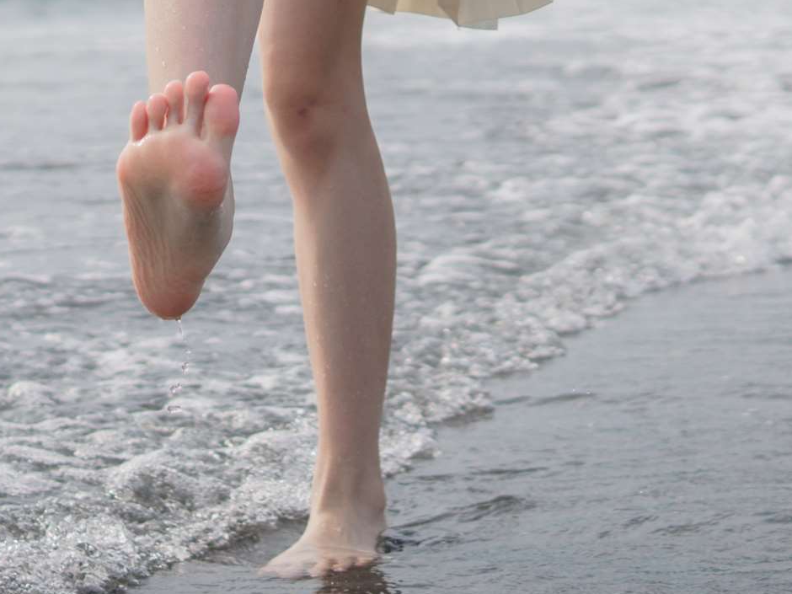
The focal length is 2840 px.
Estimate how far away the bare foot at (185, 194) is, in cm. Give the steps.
Endpoints: (188, 74), (173, 320)
Real span ≈ 19.6 cm
Span in pixels = √((188 - 173)² + (320 - 74)²) = 246 px
Depth = focal length · real span / span in pixels = 2840 · 19.6 / 246 = 226.3 cm
